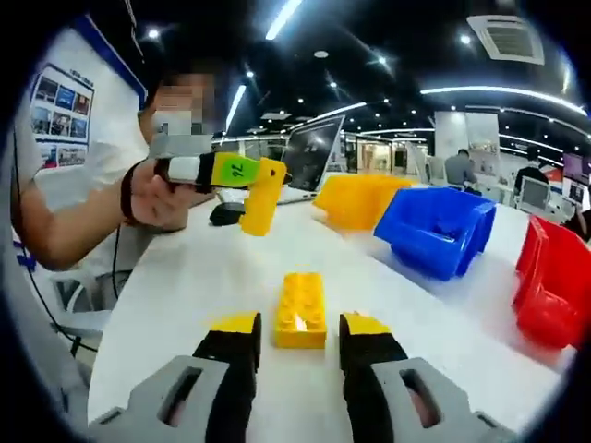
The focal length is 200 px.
Say the depth of the dark mouse @ <224, 213>. Answer: 35.3 centimetres
Say the depth of the white table @ <176, 286>. Answer: 17.0 centimetres
Say the depth of the laptop @ <309, 162>. Answer: 58.9 centimetres
Say the depth of the surface at <415, 346>. Answer: 9.7 centimetres
Say the depth of the surface at <205, 299>. Answer: 15.6 centimetres
Say the depth of the surface at <389, 147>. Answer: 442.2 centimetres
Measure how far the white table @ <176, 286> and the laptop @ <309, 162> are from each other. Answer: 51.8 centimetres
What's the camera's distance to the surface at <245, 66>? Answer: 254.3 centimetres
